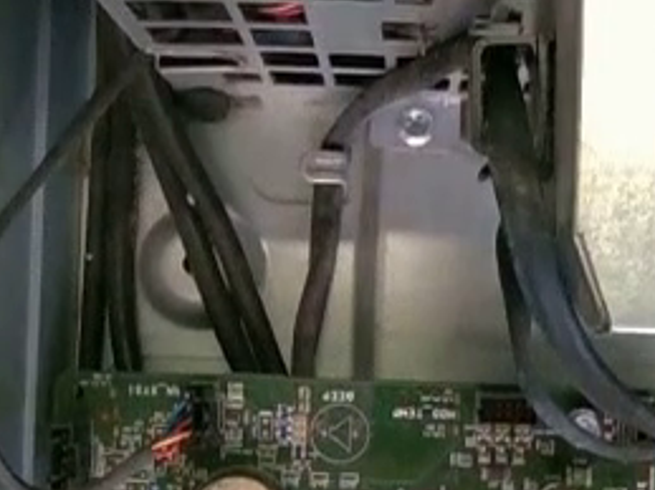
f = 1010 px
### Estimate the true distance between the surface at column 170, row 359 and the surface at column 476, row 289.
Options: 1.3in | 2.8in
2.8in

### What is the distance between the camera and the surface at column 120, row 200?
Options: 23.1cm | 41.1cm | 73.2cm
23.1cm

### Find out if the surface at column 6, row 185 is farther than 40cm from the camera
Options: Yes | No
No

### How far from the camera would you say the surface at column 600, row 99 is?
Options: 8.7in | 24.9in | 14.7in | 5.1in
5.1in

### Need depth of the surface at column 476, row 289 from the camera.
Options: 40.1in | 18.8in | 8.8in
8.8in

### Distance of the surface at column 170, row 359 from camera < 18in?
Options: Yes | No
Yes

